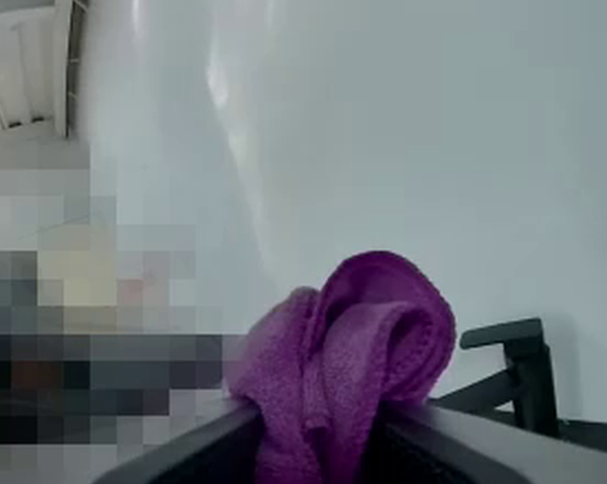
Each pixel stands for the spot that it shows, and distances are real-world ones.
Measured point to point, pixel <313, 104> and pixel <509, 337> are 470 millimetres apart.
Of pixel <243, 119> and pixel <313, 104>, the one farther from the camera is pixel <243, 119>.
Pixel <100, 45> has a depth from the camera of 1564 millimetres.
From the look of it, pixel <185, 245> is 1300 millimetres from the camera.
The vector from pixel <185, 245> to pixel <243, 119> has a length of 722 millimetres.
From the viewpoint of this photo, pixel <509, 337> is 338 millimetres away.
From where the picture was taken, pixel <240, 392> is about 101 millimetres away.
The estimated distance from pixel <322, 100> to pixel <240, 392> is 524 millimetres.
